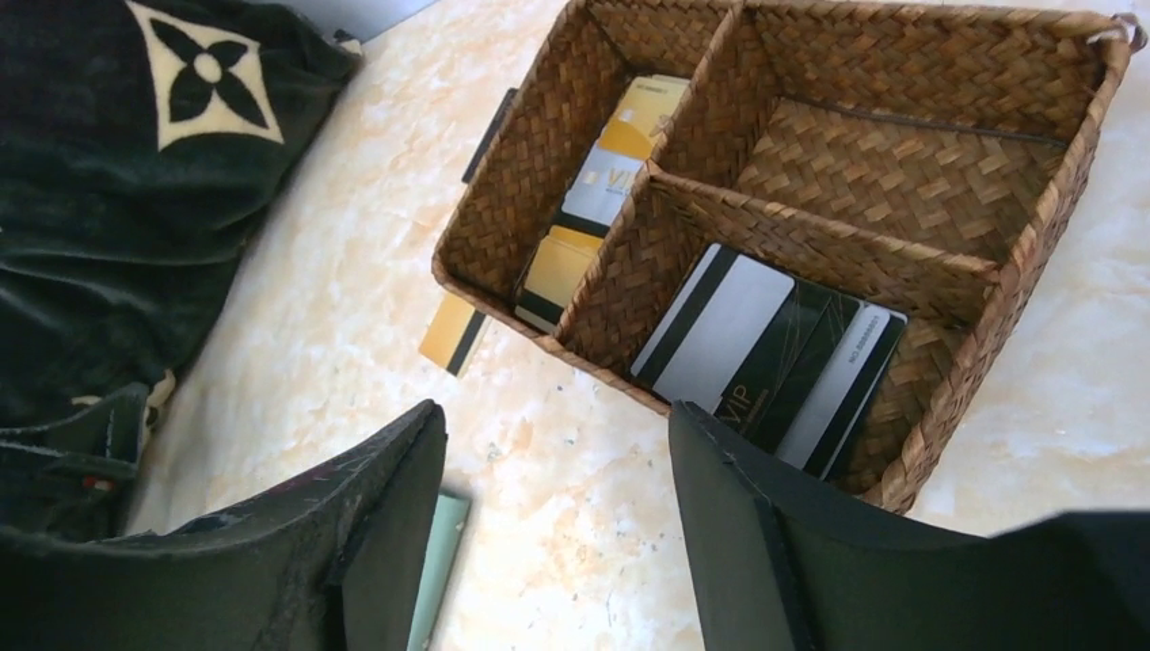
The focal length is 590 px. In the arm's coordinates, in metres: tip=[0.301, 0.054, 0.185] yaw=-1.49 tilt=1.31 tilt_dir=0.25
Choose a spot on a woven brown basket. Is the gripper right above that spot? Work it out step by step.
Woven brown basket: at (880, 141)
Spot straight below the gripper: (753, 487)
Gap right in the image ≈ 0.088 m
Gap up in the image ≈ 0.163 m
Image right, in the arm's axes = (cos(yaw), sin(yaw)) = (cos(-1.49), sin(-1.49)) = (0.081, -0.997)
Image up, in the arm's axes = (-sin(yaw), cos(yaw)) = (0.997, 0.081)
Move = gap right × image right + gap up × image up = 0.088 × (0.081, -0.997) + 0.163 × (0.997, 0.081) = (0.170, -0.075) m
Target = tip + move = (0.301, 0.054) + (0.170, -0.075) = (0.471, -0.021) m
Length of the move = √(0.170² + (-0.075)²) = 0.186 m
Lined up (within 0.02 m)? 0.186 ≥ 0.02, so no
